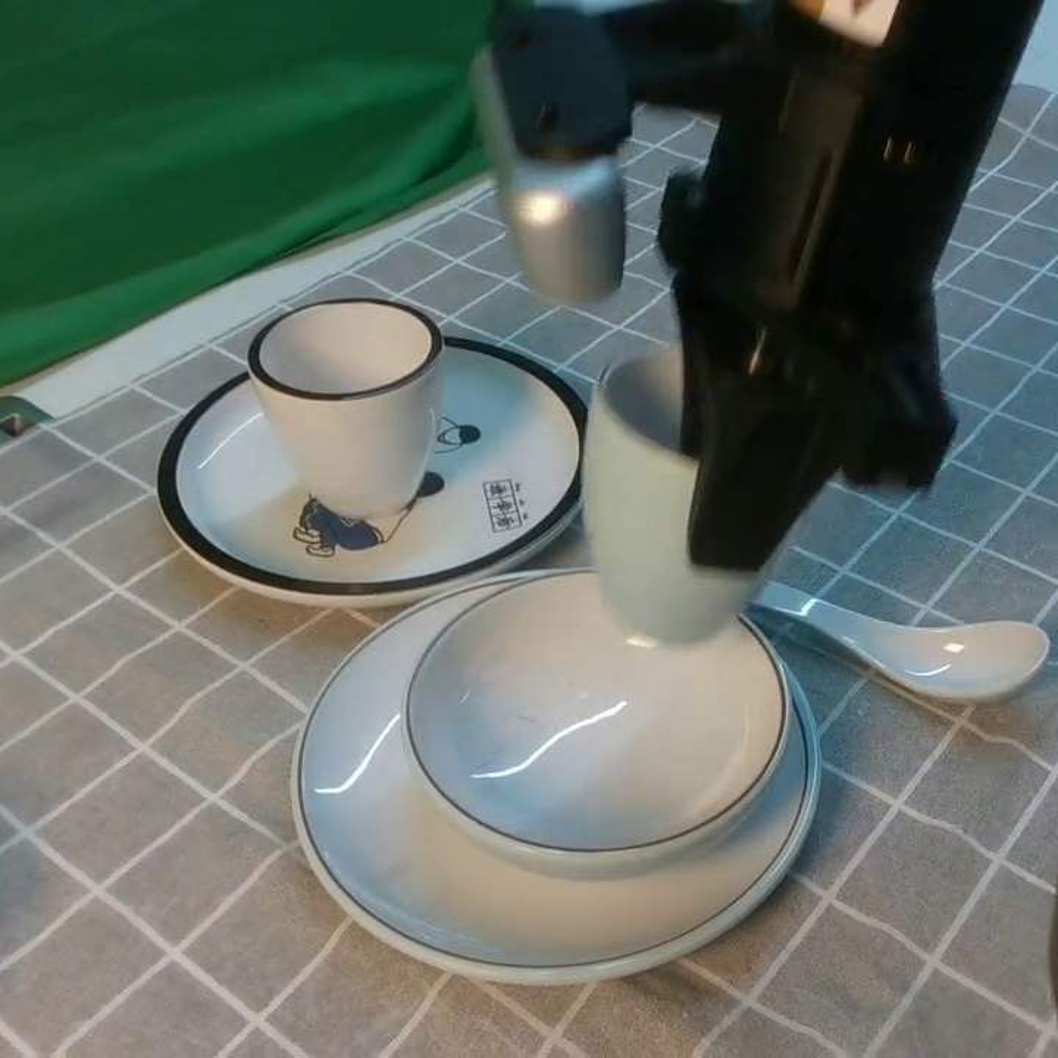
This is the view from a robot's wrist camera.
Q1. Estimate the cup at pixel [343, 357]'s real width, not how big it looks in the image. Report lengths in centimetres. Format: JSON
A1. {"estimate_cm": 7.0}

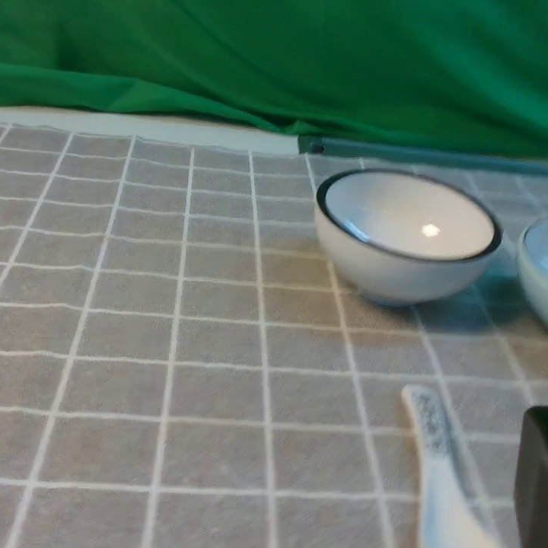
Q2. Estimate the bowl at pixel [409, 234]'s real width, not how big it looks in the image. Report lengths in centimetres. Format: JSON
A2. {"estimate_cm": 10.6}

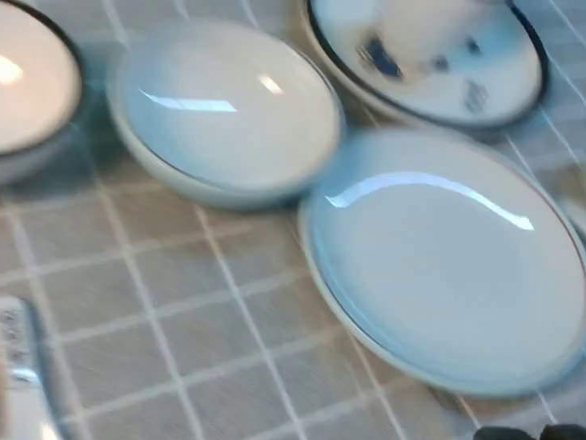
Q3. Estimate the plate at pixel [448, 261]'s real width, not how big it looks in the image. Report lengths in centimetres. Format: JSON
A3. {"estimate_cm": 17.3}

